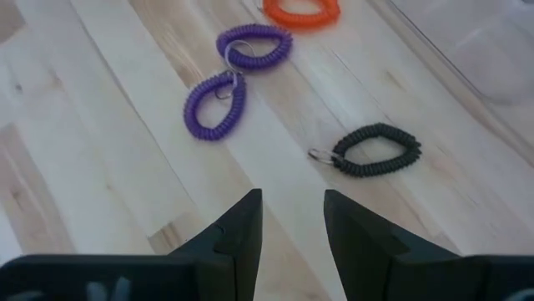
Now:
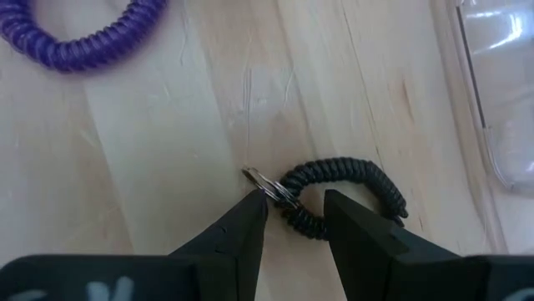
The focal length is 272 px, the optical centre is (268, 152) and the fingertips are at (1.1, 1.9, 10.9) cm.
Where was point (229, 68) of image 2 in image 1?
[285, 109]
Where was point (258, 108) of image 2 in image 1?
[307, 122]
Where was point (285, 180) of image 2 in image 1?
[335, 150]
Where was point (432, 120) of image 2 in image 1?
[417, 83]
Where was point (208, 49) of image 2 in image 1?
[272, 105]
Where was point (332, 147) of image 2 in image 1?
[355, 124]
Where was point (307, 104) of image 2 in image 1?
[333, 109]
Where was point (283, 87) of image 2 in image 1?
[316, 106]
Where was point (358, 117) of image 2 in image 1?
[364, 102]
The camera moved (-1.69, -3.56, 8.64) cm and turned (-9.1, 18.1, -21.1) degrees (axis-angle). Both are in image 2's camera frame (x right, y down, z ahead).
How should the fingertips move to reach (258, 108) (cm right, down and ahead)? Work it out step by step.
Match in image 1: (307, 122)
Lens distortion: small
With the camera's turn undone = (307, 122) rotated by (9.1, -18.1, 21.1) degrees = (239, 79)
Parallax in y = 79 - 108 = -29 px
Pixels from centre = 79 - 152 = -73 px
Depth = (focal length * move down - pixels from centre * move ahead) / parallax = (272 * (-3.56) - (-73) * 8.64) / (-29) = (-968.32 - (-630.72)) / (-29) = -337.6 / (-29) = 11.6 cm
Right of the camera = (x - centre x) * depth / focal length = (258 - 268) * 11.6 / 272 = -0.4 cm
Down from the camera = (y - centre y) * depth / focal length = (108 - 152) * 11.6 / 272 = -1.9 cm
From the fingertips = (right, down, depth) - fingertips = (-0.4, -1.9, 11.6) - (1.1, 1.9, 10.9) = (-1.5, -3.8, 0.7) cm
Between the fingers? no
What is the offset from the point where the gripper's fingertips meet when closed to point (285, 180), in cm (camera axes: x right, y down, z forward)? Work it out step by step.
Match in image 1: (335, 150)
Lens distortion: small
With the camera's turn undone = (335, 150) rotated by (9.1, -18.1, 21.1) degrees = (254, 116)
Parallax in y = 116 - 180 = -64 px
Pixels from centre = 116 - 152 = -36 px
Depth = (focal length * move down - pixels from centre * move ahead) / parallax = (272 * (-3.56) - (-36) * 8.64) / (-64) = (-968.32 - (-311.04)) / (-64) = -657.28 / (-64) = 10.3 cm
Right of the camera = (x - centre x) * depth / focal length = (285 - 268) * 10.3 / 272 = 0.6 cm
Down from the camera = (y - centre y) * depth / focal length = (180 - 152) * 10.3 / 272 = 1.1 cm
From the fingertips = (right, down, depth) - fingertips = (0.6, 1.1, 10.3) - (1.1, 1.9, 10.9) = (-0.5, -0.8, -0.6) cm
Between the fingers? yes
